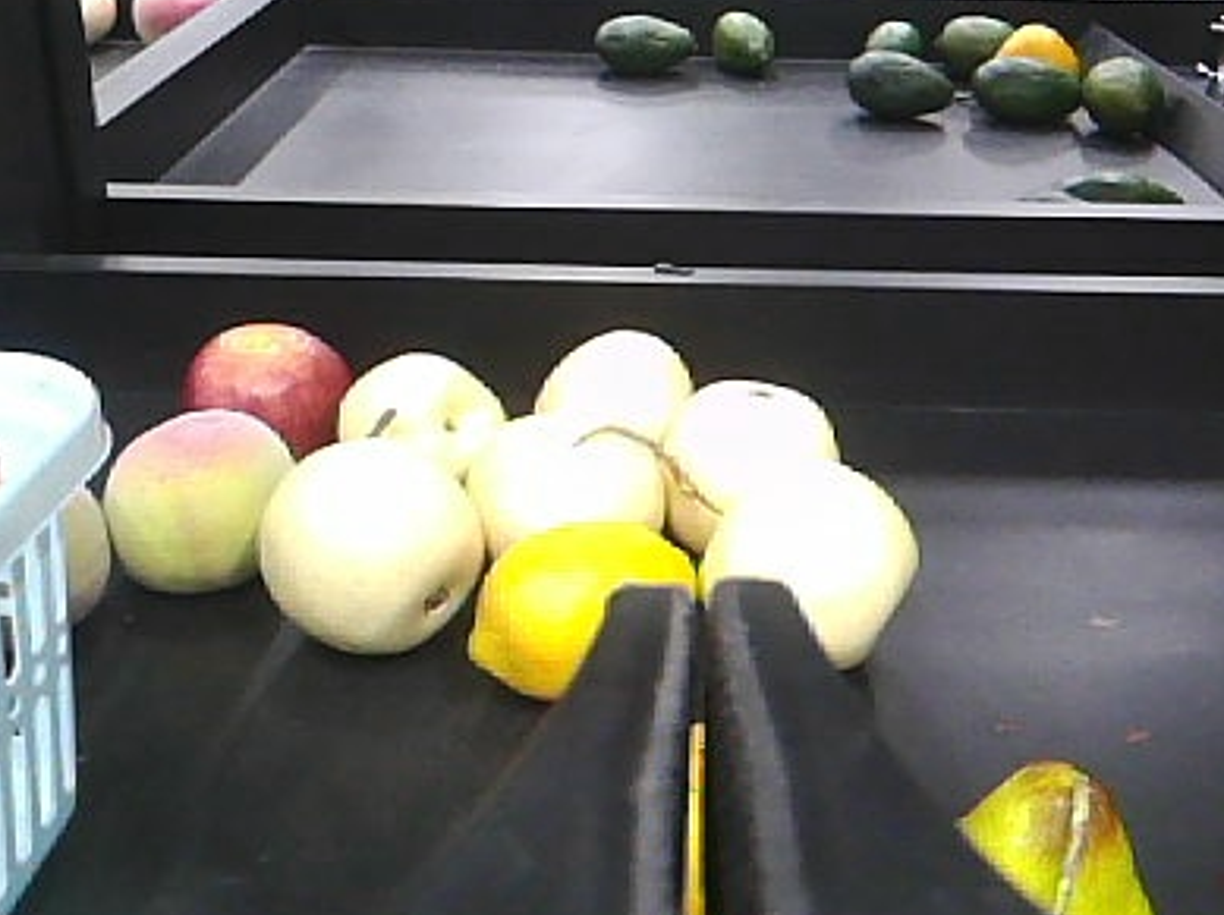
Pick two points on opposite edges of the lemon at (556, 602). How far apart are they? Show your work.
Real size ≈ 8.0 cm
Opposite edges: (479, 664), (649, 530)
Apparent size = √((649 − 479)² + (664 − 530)²) = 216 px
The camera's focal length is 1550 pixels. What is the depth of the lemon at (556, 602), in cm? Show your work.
Depth = focal length × real size ÷ apparent size = 1550 × 8.0 ÷ 216 = 57.4 cm
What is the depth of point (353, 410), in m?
0.684
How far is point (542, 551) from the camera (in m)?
0.581
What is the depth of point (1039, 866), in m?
0.404
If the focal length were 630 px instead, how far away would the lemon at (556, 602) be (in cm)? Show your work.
Depth = focal length × real size ÷ apparent size = 630 × 8.0 ÷ 216 = 23.3 cm
